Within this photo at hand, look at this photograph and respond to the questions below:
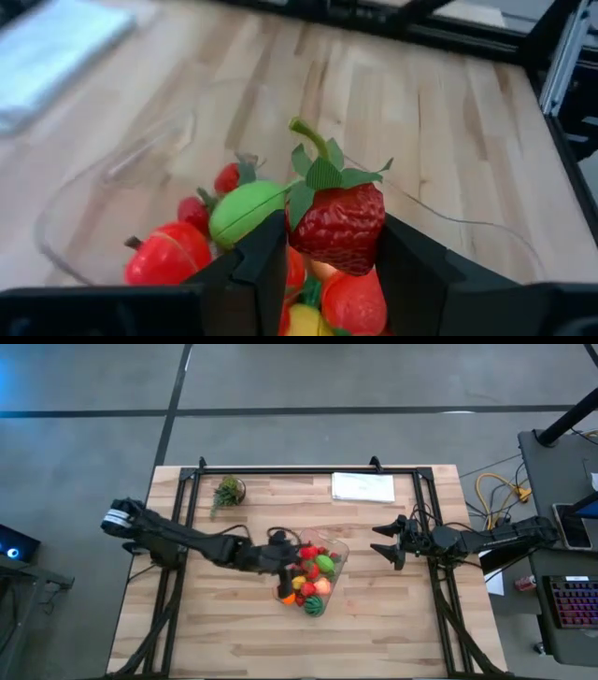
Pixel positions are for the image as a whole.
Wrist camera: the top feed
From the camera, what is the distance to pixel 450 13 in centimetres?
53.4

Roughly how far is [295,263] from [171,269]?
8.4cm

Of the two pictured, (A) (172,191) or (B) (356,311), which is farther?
(A) (172,191)

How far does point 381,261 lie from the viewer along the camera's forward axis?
0.092 meters

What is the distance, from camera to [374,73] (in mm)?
430

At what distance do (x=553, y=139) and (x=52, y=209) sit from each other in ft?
1.895

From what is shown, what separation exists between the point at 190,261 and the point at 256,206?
61 mm

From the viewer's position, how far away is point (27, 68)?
0.349m

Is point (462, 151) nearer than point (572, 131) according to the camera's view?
Yes

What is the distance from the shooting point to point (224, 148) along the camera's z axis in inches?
12.94

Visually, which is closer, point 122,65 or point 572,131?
point 122,65

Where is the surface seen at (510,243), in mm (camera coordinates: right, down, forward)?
(210, 73, 301)

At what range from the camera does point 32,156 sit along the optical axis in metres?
0.295

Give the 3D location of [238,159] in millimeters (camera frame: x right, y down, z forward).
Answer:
(-68, -12, 322)

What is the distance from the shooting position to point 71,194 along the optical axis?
0.278 meters

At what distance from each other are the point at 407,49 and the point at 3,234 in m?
0.532

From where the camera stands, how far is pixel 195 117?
1.138 feet

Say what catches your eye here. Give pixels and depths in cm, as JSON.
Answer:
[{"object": "strawberry", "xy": [339, 223], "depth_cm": 9.2}]
